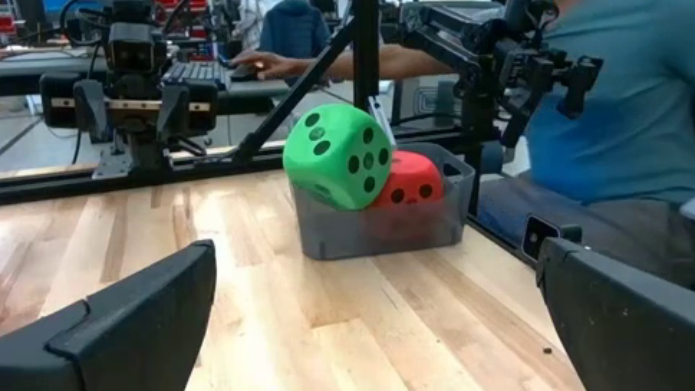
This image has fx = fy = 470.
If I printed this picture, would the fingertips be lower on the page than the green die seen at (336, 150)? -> Yes.
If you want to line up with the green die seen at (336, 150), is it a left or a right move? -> Left.
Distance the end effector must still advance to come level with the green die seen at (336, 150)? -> 30.5 cm.
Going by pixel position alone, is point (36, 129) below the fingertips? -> No.
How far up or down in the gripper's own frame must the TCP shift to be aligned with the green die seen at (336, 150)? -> Down: 6.5 cm.
